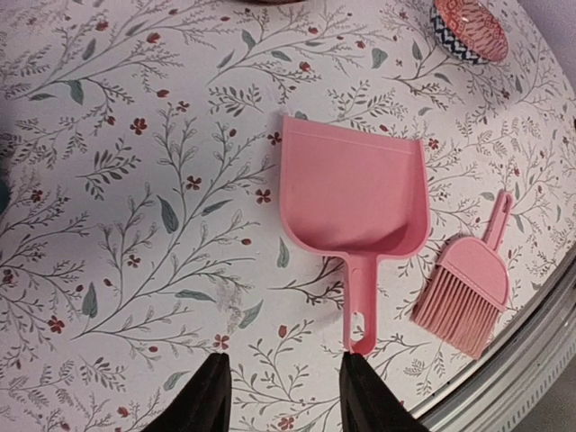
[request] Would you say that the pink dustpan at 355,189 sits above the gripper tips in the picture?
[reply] Yes.
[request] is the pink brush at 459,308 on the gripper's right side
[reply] Yes.
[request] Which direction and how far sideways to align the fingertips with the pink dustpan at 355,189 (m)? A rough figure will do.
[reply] 0.06 m right.
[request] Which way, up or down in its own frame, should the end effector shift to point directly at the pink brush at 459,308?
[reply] Down.
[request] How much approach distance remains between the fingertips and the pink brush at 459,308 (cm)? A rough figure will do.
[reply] 15 cm.
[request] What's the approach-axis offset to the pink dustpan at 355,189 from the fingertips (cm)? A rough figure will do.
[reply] 20 cm.
